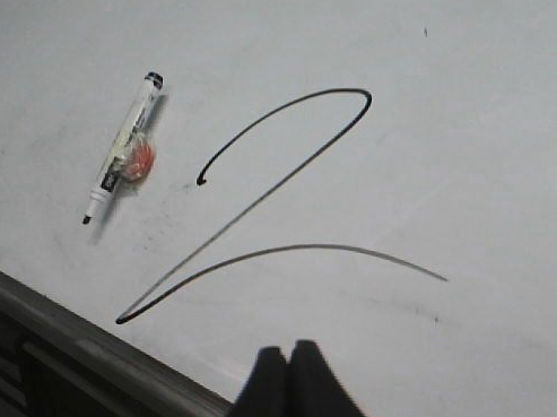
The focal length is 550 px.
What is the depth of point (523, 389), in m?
0.257
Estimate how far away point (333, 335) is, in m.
0.315
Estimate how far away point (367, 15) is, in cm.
39.3
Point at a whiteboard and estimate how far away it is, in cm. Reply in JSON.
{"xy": [490, 170], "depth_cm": 30.4}
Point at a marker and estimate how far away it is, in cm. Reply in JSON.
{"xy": [109, 177], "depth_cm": 43.8}
